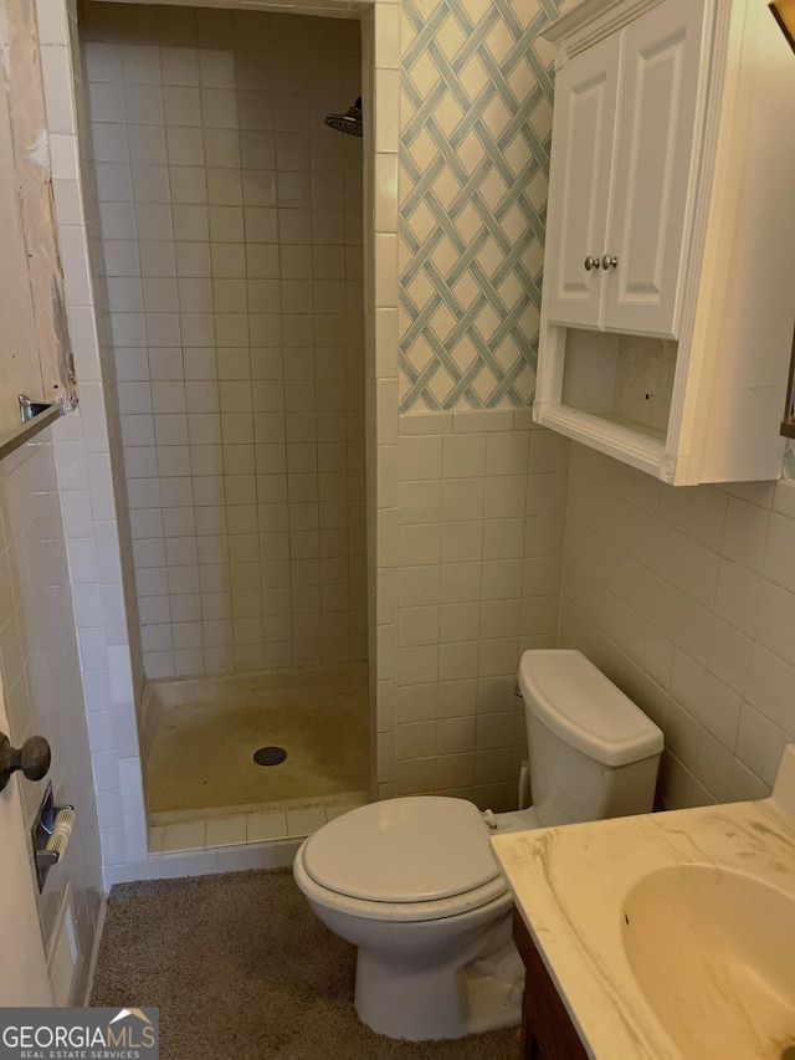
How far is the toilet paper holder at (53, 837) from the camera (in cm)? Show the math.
Endpoints: (50, 782), (41, 893)
True size ≈ 18.6 cm
Size in pixels = √((50 - 41)² + (893 - 782)²) = 111 px
Focal length ≈ 770 px
Distance from the camera = focal length × true size / size in pixels = 770 × 18.6 / 111 = 129.0 cm
